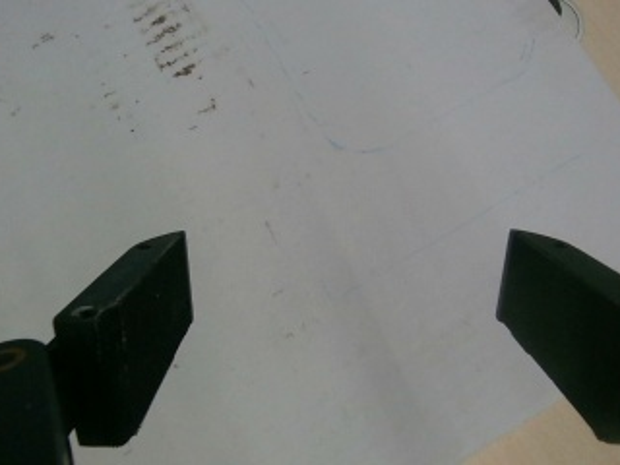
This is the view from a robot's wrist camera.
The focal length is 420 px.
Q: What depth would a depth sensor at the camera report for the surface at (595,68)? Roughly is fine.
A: 30 centimetres
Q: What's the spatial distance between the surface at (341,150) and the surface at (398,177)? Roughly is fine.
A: 4 centimetres
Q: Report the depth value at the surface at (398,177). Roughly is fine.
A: 28 centimetres
